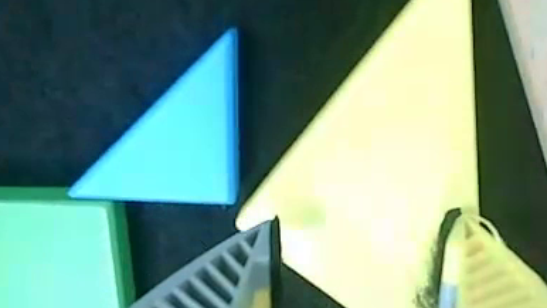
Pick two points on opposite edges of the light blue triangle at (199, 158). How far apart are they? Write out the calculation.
Real size ≈ 2.4 cm
Endpoints: (148, 107), (237, 197)
Size in pixels = √((237 − 148)² + (197 − 107)²) = 127 px
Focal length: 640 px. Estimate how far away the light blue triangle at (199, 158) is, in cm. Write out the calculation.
Depth = focal length × real size ÷ size in pixels = 640 × 2.4 ÷ 127 = 12.1 cm
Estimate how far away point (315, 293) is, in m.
0.138
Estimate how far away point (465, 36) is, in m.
0.115
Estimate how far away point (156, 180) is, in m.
0.124
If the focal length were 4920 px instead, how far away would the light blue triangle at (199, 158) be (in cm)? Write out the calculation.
Depth = focal length × real size ÷ size in pixels = 4920 × 2.4 ÷ 127 = 93.0 cm
